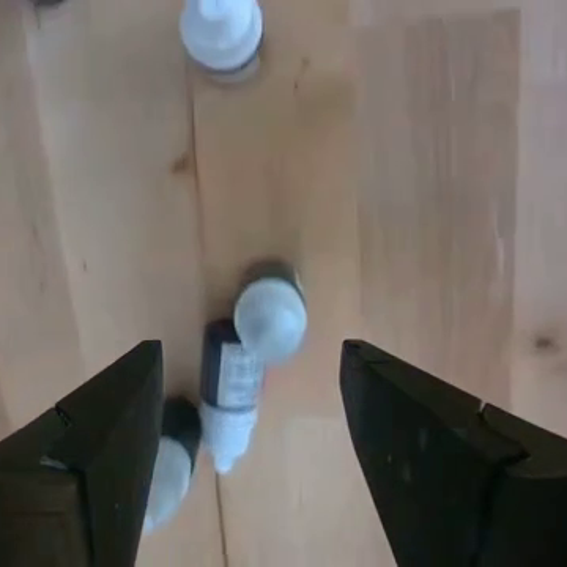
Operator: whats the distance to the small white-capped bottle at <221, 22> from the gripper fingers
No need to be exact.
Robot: 7 centimetres.
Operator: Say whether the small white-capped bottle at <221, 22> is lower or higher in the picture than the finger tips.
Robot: Higher.
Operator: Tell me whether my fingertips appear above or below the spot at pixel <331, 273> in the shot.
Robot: Below.
